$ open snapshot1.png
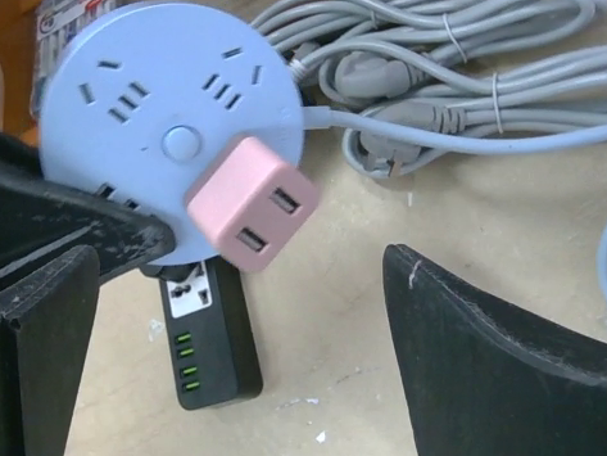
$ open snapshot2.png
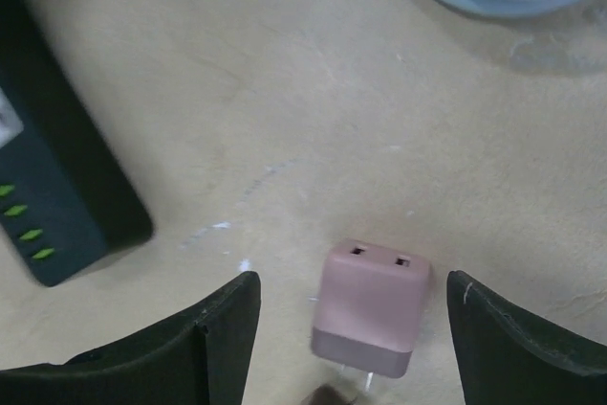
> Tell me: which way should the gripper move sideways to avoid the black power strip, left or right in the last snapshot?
right
